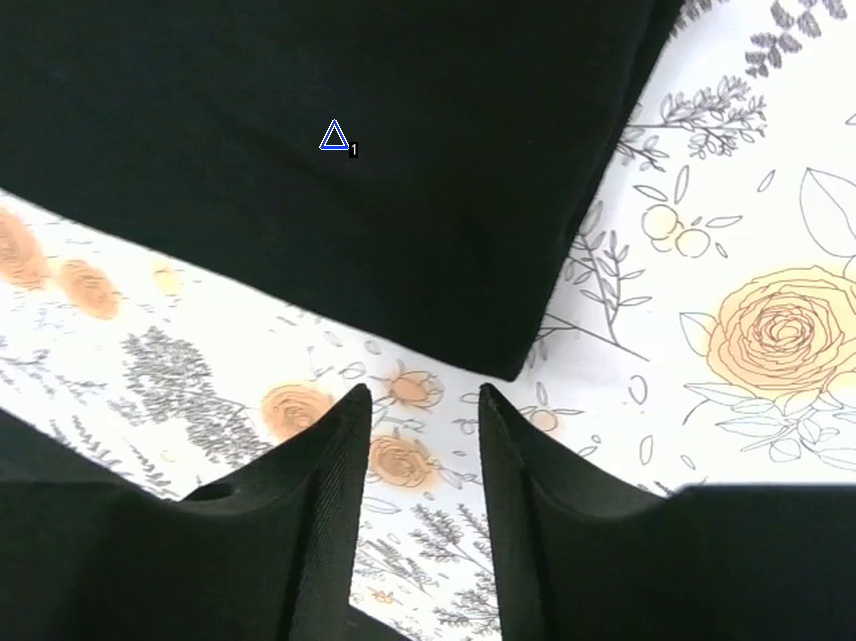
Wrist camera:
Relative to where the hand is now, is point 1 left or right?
left
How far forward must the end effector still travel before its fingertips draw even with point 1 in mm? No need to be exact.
56
